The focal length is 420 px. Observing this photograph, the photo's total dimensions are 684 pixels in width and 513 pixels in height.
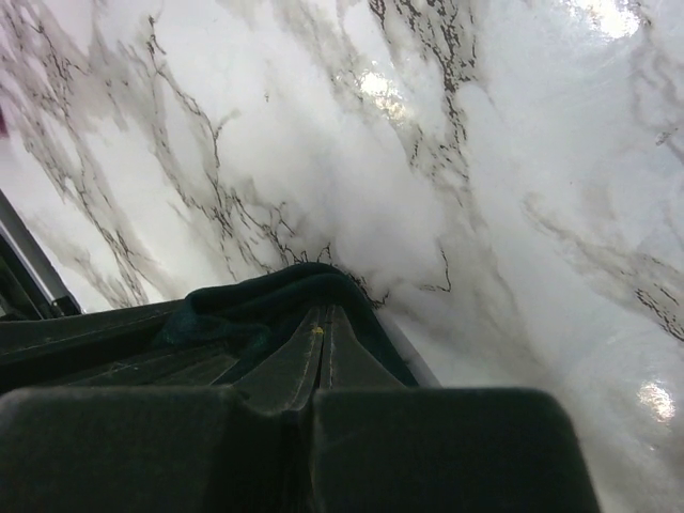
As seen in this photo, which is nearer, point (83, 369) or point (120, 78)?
point (83, 369)

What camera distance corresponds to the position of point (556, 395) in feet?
0.42

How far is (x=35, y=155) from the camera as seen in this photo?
26.5 centimetres

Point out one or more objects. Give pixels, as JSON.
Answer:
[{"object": "tie", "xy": [267, 294]}]

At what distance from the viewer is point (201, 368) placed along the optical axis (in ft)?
0.34

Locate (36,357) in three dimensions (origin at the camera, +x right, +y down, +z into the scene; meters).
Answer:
(-0.065, 0.021, 0.088)

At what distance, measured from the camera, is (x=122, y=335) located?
3.91 inches

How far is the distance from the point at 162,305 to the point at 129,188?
132mm

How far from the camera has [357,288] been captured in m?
0.15

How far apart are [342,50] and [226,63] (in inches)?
2.04

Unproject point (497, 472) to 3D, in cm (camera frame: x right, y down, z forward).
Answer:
(1.1, 1.5, 3.0)

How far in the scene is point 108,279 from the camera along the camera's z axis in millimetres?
265

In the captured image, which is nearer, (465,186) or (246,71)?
(465,186)

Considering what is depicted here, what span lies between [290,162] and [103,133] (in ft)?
0.41

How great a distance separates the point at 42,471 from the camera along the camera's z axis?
0.03 meters

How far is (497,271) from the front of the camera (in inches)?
4.93

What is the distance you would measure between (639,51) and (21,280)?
0.41 meters

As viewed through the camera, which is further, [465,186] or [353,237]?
[353,237]
